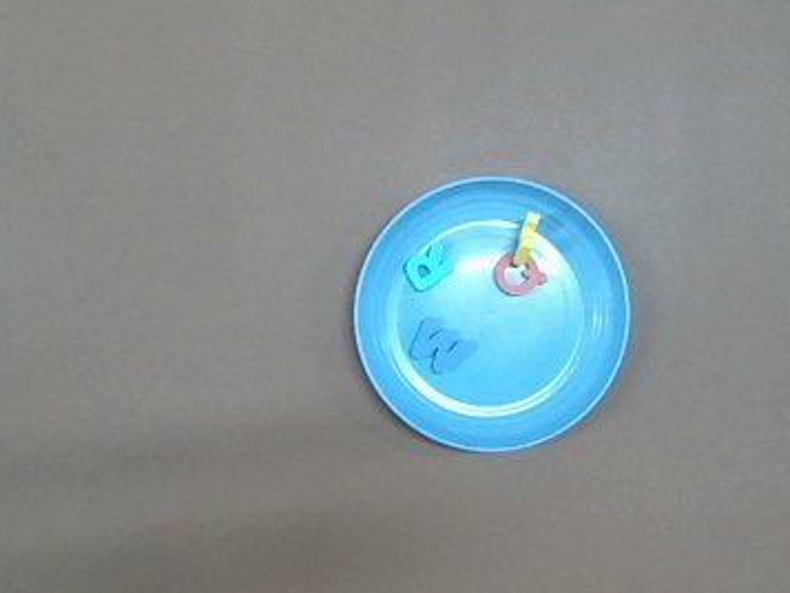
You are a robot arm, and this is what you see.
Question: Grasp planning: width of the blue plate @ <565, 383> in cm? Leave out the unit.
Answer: 19.9

